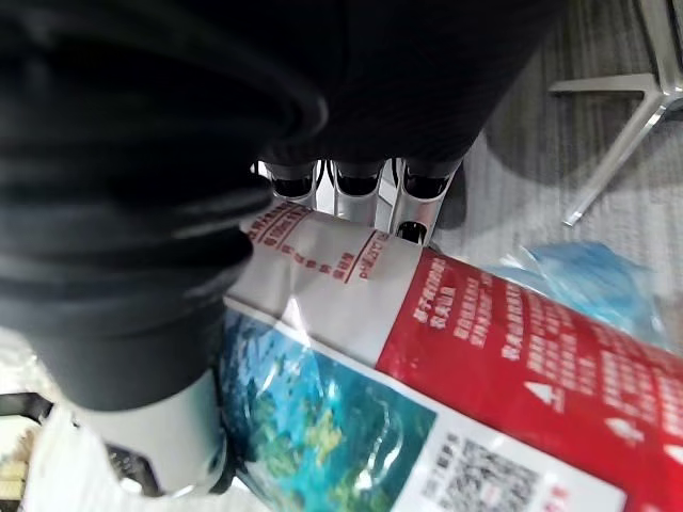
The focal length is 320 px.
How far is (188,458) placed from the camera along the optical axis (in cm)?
6.6

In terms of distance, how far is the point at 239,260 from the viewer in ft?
0.202

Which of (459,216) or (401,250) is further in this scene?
(459,216)

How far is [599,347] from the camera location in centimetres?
7.5

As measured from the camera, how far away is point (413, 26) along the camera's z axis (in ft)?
0.157

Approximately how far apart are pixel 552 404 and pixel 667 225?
1.854ft

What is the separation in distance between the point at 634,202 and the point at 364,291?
60.2cm

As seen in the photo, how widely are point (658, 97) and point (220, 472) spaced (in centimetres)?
67.8

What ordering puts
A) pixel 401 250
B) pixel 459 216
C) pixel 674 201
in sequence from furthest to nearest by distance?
pixel 459 216, pixel 674 201, pixel 401 250

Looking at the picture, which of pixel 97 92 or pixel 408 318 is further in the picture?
pixel 408 318

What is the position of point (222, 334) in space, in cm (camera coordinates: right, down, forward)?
(-2.5, 1.5, 7.2)

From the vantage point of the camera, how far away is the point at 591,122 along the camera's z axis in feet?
1.830

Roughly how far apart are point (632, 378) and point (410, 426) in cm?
5.1

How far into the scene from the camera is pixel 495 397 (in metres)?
0.066

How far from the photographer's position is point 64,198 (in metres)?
0.040

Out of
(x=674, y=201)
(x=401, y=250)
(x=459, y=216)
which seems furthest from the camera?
(x=459, y=216)

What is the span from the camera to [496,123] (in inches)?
27.89

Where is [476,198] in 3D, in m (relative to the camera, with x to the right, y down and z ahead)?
(0.305, -0.149, 0.685)

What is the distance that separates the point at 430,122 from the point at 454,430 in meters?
0.063

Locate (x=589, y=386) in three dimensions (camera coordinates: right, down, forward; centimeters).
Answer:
(5.4, 2.5, 6.7)

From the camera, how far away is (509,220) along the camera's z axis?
2.018ft

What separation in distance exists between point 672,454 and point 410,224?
102mm

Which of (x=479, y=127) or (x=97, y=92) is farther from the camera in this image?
(x=479, y=127)
